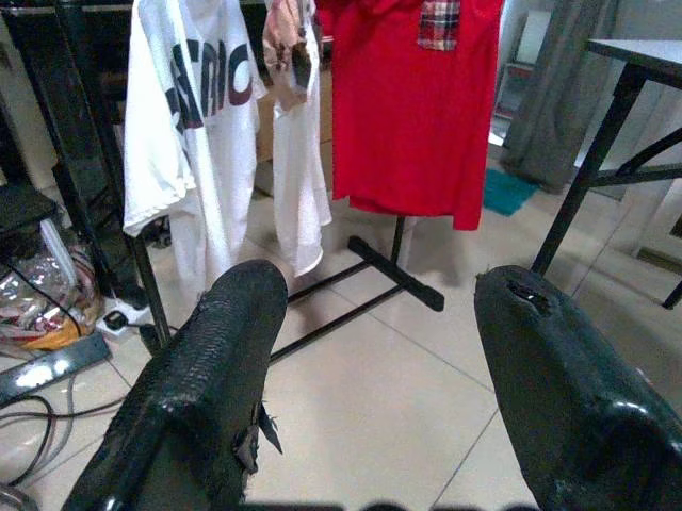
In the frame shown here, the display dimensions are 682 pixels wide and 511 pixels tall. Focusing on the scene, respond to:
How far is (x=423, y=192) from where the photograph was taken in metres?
1.008

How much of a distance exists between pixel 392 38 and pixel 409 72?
7.5 cm

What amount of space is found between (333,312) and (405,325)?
19.4 centimetres

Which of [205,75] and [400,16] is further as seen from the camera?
[400,16]

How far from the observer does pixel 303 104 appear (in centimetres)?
63.3

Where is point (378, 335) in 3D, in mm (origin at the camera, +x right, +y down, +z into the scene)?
(89, 200, 1097)

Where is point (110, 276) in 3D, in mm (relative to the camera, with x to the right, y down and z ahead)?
(-594, 50, 1100)

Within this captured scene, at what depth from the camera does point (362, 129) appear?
3.265ft

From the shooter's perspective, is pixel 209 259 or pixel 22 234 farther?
pixel 22 234

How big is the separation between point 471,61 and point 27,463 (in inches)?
44.21

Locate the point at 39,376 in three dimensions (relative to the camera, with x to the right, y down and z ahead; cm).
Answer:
(-65.0, 25.6, 92.3)

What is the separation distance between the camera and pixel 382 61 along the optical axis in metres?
0.905

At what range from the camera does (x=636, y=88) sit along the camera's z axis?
0.708m

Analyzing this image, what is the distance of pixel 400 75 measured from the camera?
0.901m

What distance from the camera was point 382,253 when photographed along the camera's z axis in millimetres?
1390

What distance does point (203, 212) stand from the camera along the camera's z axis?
637mm

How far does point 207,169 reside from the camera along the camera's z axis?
0.616 m

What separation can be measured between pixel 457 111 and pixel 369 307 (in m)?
0.549

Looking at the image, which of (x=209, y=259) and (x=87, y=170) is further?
(x=87, y=170)

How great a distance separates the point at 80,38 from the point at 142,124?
0.132 metres

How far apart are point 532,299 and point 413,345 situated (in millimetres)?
1029
